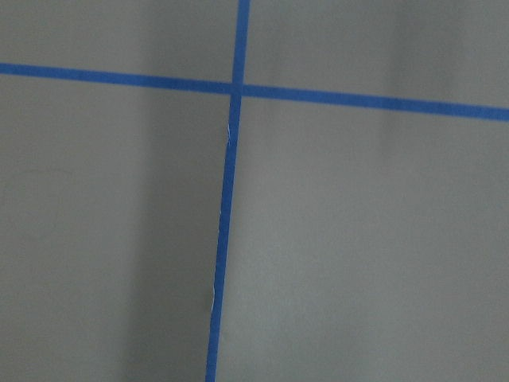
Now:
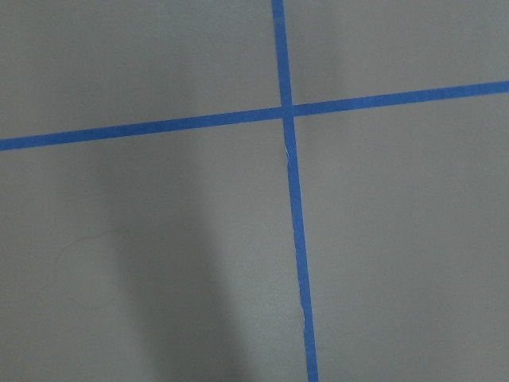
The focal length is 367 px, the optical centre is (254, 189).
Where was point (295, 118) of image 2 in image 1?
[242, 97]
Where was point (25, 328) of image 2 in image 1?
out of view
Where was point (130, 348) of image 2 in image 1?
[51, 282]
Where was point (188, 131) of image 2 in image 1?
[138, 89]
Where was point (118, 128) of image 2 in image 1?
[76, 73]
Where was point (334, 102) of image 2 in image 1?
[286, 89]
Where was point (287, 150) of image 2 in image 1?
[230, 129]
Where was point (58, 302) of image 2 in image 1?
out of view
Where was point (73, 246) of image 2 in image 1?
[19, 175]
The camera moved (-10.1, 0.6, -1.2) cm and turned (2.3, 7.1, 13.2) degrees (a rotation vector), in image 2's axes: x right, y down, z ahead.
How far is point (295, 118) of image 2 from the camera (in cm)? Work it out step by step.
Match in image 1: (242, 97)
Lens distortion: small
Without the rotation = (242, 97) rotated by (-2.3, -7.1, -13.2) degrees = (177, 122)
Parallax in x = 177 − 295 = -118 px
Pixels from centre = 177 − 254 = -77 px
Depth = (focal length × move right − pixels from centre × move ahead) / parallax = (367 × (-10.1) − (-77) × (-1.2)) / (-118) = (-3706.7 − 92.4) / (-118) = -3799.1 / (-118) = 32.2 cm
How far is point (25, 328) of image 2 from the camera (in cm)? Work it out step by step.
Match in image 1: out of view, so can't triangulate
Depth ≈ 35.1 cm
